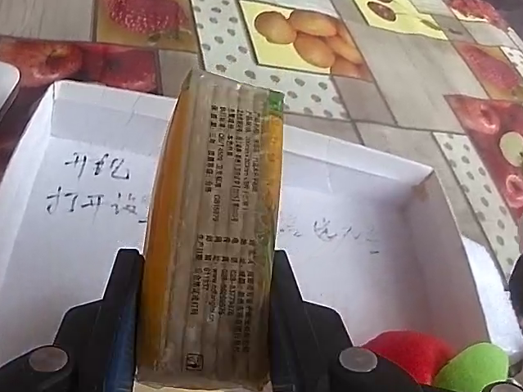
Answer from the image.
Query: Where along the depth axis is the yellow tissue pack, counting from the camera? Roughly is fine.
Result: 4 in
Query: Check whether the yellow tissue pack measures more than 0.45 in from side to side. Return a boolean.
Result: True
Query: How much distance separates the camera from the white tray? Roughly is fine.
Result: 12 in
